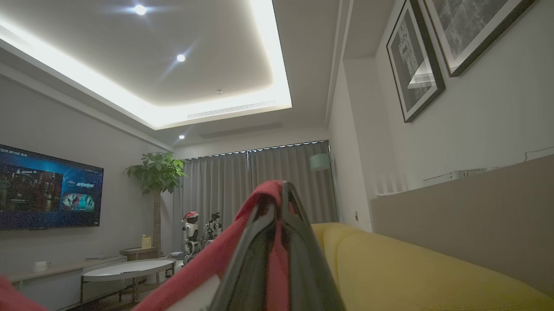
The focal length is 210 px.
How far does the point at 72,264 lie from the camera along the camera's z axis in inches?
80.32

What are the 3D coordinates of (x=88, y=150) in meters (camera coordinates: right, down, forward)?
(-2.292, -0.273, 2.525)

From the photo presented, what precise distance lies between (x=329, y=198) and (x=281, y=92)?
1.887m

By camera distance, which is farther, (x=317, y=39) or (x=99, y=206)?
(x=99, y=206)

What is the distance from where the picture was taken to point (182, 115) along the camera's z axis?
3.480m

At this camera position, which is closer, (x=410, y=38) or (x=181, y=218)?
(x=410, y=38)

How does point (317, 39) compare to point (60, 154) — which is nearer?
point (317, 39)

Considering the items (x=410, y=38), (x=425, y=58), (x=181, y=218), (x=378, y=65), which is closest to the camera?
(x=425, y=58)

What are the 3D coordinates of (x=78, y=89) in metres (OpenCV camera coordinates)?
(-2.244, -0.950, 2.323)

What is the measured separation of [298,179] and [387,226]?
2505 mm

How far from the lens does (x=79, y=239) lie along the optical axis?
2.248 metres

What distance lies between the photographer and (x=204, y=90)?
9.515 ft

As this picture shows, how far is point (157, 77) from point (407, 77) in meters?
2.638

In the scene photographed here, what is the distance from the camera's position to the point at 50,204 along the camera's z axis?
199.2cm

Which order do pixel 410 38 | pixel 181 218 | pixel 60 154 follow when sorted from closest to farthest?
pixel 410 38
pixel 60 154
pixel 181 218

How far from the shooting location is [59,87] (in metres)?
2.252

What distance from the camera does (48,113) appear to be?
214.8 cm

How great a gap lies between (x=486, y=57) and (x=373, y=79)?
3.982ft

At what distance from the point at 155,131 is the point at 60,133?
1.414 meters

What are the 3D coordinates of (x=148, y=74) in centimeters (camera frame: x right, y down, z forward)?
(-152.9, -117.8, 249.7)

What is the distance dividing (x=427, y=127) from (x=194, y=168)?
3.856m

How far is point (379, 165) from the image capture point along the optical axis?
169.2 cm

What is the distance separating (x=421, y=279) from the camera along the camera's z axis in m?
0.431
